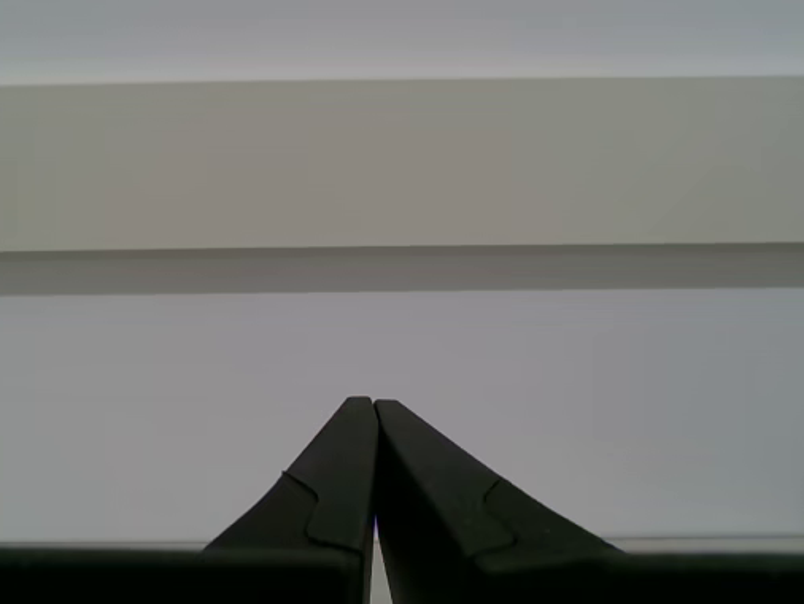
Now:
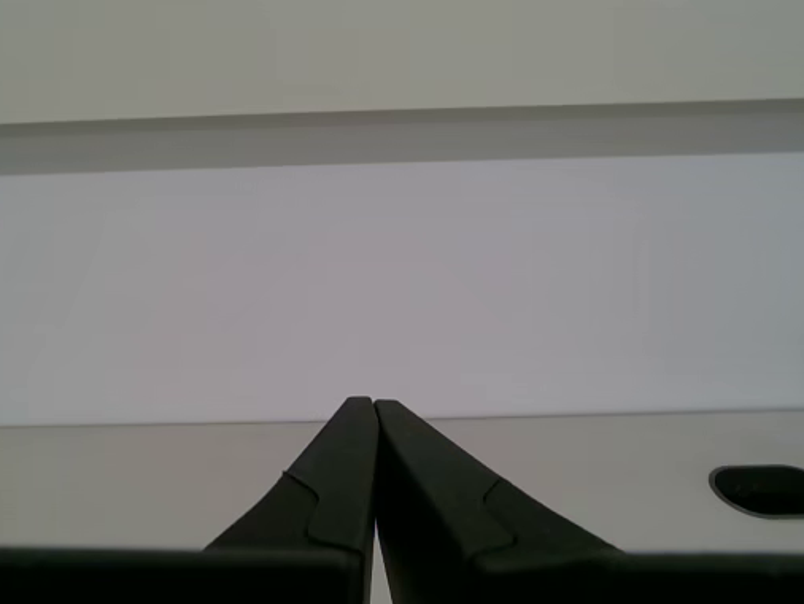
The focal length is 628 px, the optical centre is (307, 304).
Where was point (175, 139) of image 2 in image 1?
[168, 264]
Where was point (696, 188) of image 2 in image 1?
[711, 310]
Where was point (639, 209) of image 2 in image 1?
[652, 331]
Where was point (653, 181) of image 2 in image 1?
[667, 304]
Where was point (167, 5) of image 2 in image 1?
[160, 146]
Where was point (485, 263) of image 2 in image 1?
[493, 385]
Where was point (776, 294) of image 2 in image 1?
[793, 413]
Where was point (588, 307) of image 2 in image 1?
[600, 427]
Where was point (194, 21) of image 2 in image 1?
[188, 162]
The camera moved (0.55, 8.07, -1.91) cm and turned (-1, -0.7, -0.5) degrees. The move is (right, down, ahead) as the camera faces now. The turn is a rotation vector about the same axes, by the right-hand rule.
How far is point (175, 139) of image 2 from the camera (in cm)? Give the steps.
Match in image 1: (168, 264)
Lens distortion: small
Without the rotation = (168, 264) rotated by (1, 0.7, 0.5) degrees = (176, 252)
Shift in y = 252 - 139 = 113 px
Pixels from centre = 252 - 304 = -52 px
Depth = (focal length * move down - pixels from centre * move ahead) / shift = (628 * 8.07 - (-52) * (-1.91)) / 113 = (5067.96 - 99.32) / 113 = 4968.64 / 113 = 44.0 cm
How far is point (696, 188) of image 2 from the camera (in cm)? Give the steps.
Match in image 1: (711, 310)
Lens distortion: small
Without the rotation = (711, 310) rotated by (1, 0.7, 0.5) degrees = (722, 303)
Shift in y = 303 - 188 = 115 px
Pixels from centre = 303 - 304 = -1 px
Depth = (focal length * move down - pixels from centre * move ahead) / shift = (628 * 8.07 - (-1) * (-1.91)) / 115 = (5067.96 - 1.91) / 115 = 5066.05 / 115 = 44.1 cm
